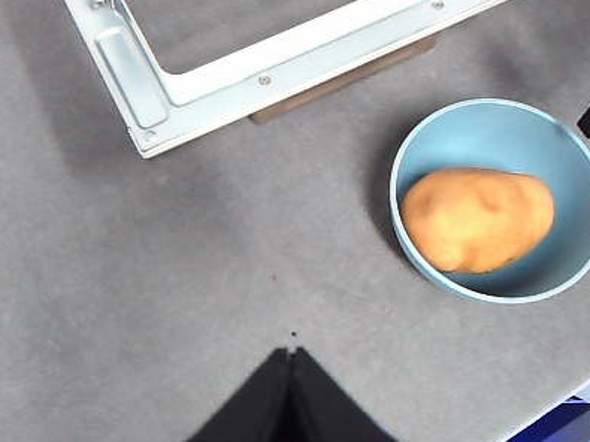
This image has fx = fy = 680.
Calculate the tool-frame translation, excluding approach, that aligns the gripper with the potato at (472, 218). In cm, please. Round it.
right: 10 / down: 5
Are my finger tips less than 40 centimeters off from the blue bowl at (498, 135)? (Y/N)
Y
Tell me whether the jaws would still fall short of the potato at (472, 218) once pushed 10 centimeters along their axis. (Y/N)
Y
